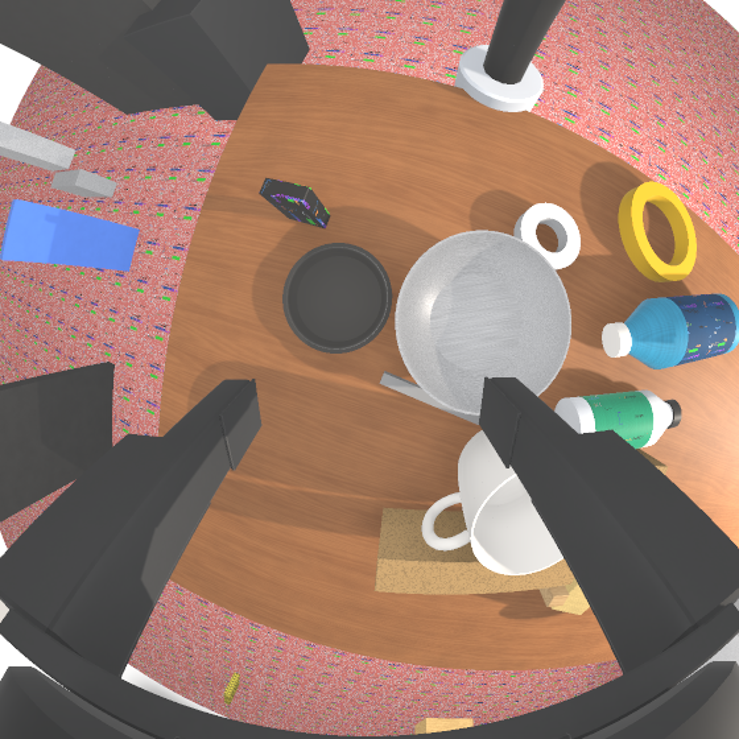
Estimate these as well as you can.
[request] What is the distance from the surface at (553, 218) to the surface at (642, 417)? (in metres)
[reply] 0.193
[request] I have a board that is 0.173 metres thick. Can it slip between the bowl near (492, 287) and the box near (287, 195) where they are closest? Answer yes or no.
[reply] No.
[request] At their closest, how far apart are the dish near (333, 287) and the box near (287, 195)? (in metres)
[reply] 0.018
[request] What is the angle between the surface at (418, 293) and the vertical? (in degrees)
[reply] 40
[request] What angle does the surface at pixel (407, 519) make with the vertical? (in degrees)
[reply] 0
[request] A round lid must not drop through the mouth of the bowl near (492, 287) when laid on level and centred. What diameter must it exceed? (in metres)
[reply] 0.136
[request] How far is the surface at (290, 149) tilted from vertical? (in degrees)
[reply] 90
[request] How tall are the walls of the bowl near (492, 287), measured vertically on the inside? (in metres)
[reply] 0.040
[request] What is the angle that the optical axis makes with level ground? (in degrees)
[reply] 80
